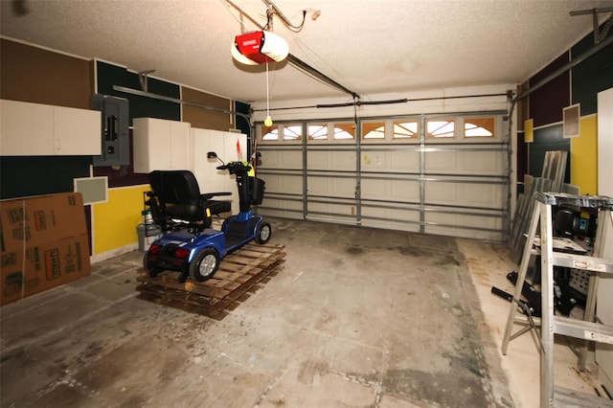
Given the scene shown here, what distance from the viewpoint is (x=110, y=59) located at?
437cm

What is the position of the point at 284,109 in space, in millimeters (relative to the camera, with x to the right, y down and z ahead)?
(-547, -2395, 7555)

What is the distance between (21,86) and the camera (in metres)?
3.59

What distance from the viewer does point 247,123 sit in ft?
26.1

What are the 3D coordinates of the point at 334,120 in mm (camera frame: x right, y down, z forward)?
(668, -1981, 7035)

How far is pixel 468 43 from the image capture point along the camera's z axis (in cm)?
363

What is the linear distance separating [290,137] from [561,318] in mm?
6616

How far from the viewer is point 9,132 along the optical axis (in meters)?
3.24

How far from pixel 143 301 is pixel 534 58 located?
234 inches

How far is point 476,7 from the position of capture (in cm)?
276

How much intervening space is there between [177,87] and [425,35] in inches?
180

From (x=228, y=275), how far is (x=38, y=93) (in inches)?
132

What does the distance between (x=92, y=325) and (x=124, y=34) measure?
3.17 meters

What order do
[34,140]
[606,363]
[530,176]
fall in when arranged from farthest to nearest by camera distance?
[530,176] → [34,140] → [606,363]

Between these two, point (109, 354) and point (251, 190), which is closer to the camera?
point (109, 354)

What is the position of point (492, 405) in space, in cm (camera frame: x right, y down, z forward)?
(118, 128, 189)

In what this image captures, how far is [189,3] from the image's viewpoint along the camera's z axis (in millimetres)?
2746

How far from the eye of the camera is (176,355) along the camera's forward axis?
237 centimetres

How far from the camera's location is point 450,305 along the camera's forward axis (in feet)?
10.5

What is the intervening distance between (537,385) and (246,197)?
12.5 feet

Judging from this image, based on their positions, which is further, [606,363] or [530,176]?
[530,176]

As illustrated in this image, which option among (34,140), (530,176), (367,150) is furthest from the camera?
(367,150)

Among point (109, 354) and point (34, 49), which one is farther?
point (34, 49)
